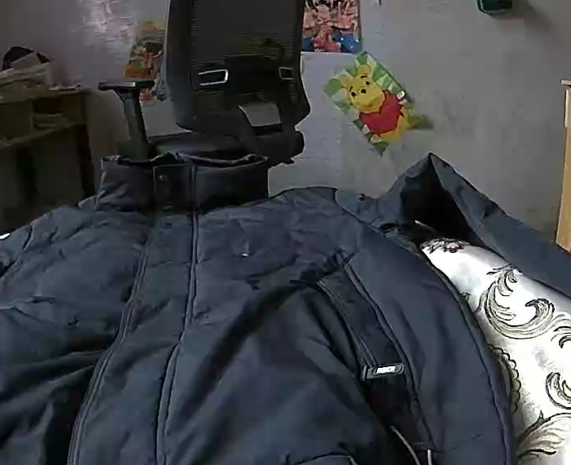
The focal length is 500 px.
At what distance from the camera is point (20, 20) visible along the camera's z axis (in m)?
1.903

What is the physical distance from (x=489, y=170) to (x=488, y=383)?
6.995 feet

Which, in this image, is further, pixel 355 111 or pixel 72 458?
pixel 355 111

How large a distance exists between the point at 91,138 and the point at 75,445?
203.8 centimetres

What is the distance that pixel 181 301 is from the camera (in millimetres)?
385

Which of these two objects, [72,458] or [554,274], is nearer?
[72,458]

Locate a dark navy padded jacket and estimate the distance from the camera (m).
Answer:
(226, 378), 0.280 m

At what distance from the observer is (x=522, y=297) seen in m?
0.382

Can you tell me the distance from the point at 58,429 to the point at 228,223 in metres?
0.346

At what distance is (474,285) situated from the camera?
41.5 centimetres

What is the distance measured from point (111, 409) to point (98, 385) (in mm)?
29

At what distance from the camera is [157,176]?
0.686 metres

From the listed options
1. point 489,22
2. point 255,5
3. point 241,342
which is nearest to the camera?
point 241,342

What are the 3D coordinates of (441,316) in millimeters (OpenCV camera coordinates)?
(112, 56, 344)

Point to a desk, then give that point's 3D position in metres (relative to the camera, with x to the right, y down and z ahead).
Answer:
(14,133), at (-0.834, -0.351, 1.405)

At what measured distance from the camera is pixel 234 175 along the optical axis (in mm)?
706

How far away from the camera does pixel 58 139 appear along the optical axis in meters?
2.053

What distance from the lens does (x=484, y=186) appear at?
223.3 centimetres

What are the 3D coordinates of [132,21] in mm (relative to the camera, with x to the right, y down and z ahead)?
(-618, -936, 1962)
